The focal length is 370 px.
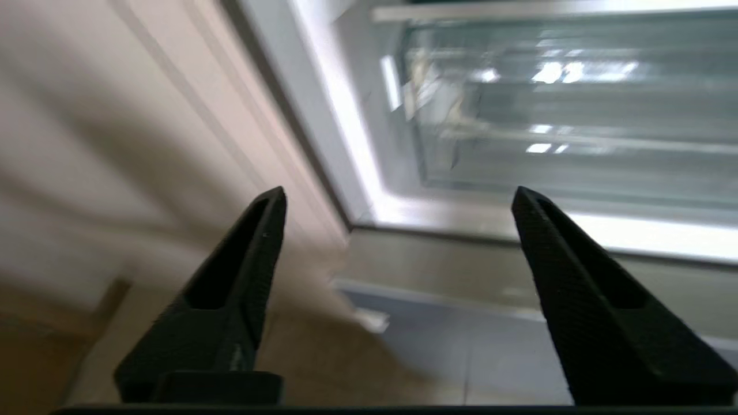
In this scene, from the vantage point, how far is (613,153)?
0.280 metres

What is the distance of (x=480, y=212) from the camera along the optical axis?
0.336 metres

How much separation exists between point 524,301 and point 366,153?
7.54 inches

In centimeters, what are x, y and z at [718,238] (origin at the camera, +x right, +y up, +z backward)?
(27.2, -2.3, -28.9)

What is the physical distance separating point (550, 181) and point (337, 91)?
202 mm

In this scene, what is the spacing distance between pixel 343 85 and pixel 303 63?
2.9cm

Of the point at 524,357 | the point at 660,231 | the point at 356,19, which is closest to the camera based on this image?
the point at 356,19

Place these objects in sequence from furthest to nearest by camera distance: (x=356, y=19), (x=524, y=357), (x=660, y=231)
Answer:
(x=524, y=357) > (x=660, y=231) > (x=356, y=19)

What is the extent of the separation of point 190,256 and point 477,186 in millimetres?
552

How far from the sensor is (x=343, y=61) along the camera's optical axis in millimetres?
230

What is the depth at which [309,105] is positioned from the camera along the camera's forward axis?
0.844 ft

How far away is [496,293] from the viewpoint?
338 millimetres

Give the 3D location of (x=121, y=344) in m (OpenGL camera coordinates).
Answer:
(-0.810, -0.442, -1.202)

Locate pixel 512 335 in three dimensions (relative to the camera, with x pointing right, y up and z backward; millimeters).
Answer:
(143, -128, -374)

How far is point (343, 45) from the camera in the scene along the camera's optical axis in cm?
22.2

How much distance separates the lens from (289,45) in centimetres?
21.6

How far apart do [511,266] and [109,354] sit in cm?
136.9

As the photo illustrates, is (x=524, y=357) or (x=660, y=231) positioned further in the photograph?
(x=524, y=357)

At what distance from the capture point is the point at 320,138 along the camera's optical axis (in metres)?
0.286

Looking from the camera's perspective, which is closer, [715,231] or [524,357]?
[715,231]

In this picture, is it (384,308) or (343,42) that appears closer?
(343,42)

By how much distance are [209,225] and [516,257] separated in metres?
0.400

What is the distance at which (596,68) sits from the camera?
0.235 meters
